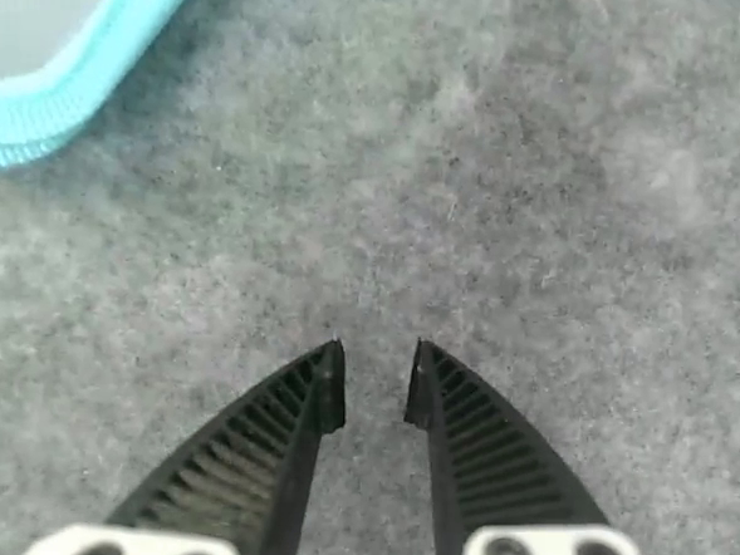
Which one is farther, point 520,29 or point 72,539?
point 520,29

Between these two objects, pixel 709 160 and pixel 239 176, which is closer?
pixel 239 176

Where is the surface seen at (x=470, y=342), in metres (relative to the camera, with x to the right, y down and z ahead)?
(0.025, 0.016, 0.142)

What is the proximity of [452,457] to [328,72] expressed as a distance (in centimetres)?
9.6

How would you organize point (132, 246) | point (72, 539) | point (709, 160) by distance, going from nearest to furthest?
point (72, 539), point (132, 246), point (709, 160)

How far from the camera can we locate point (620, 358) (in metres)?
0.149

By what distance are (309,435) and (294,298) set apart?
38 millimetres

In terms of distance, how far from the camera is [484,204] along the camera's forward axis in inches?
5.68

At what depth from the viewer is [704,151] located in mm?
156

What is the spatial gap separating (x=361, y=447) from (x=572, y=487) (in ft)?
0.197

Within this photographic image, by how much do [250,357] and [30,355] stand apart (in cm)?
4.6

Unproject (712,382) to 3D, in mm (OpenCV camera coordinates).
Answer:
(95, 29, 153)

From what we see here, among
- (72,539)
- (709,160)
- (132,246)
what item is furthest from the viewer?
(709,160)

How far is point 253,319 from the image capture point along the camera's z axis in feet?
0.439

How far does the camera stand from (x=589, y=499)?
8.5cm

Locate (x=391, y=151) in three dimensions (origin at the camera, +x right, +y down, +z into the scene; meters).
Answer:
(0.005, -0.032, 0.141)

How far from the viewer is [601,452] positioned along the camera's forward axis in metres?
0.147

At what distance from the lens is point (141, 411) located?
5.10 inches

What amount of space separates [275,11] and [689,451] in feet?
0.515

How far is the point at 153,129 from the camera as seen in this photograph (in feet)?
0.436

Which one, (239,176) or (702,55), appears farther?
(702,55)

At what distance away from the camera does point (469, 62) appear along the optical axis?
14.5 cm

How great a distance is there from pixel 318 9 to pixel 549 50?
6.2 centimetres
